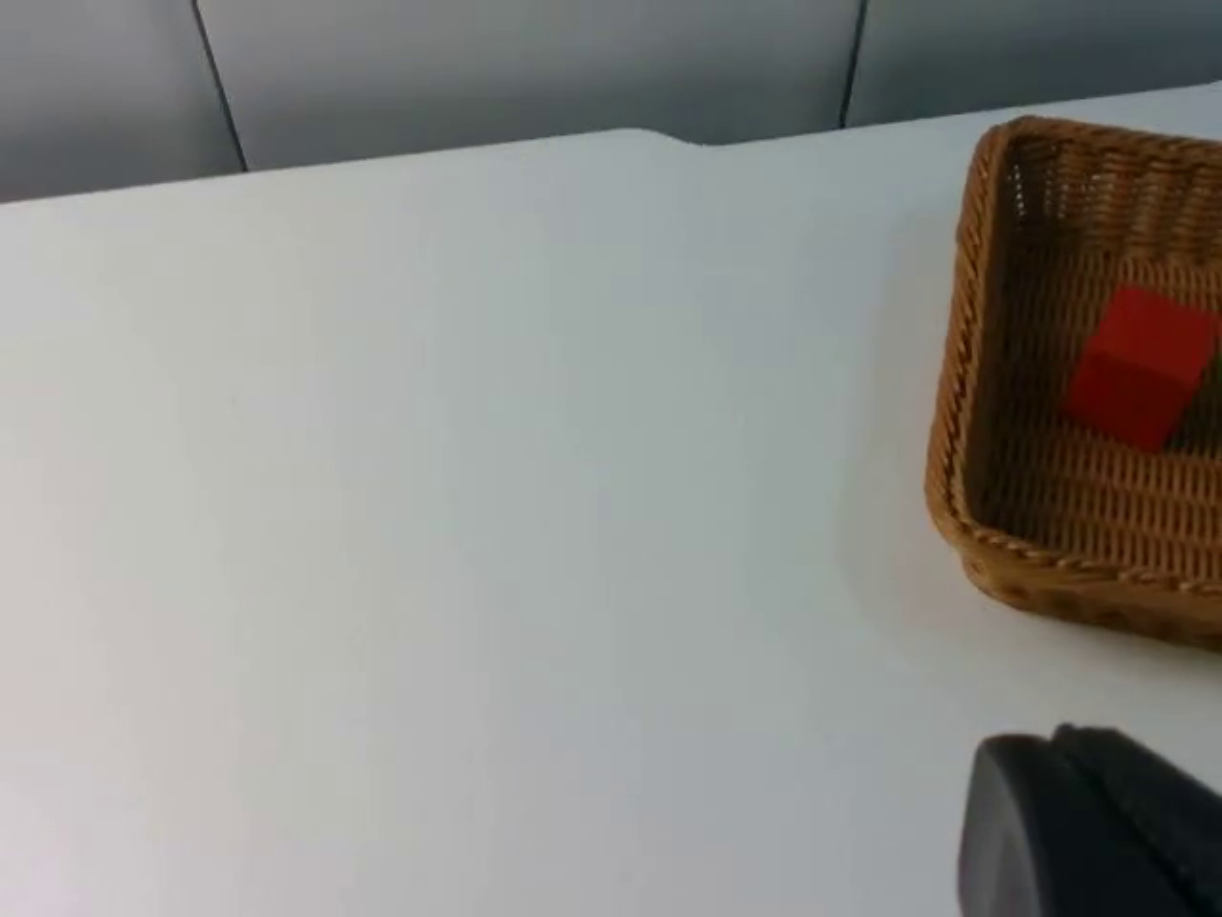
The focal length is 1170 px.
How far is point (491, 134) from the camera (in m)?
0.783
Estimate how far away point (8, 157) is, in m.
0.749
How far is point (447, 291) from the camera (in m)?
0.644
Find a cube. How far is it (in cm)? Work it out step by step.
Position in the image: (1140, 369)
Endpoints: (1108, 438), (1172, 301)
Size in pixels = √((1172 - 1108)² + (438 - 301)²) = 151 px
Physical size ≈ 6.9 cm
Depth = focal length × physical size / size in pixels = 1170 × 6.9 / 151 = 53.5 cm
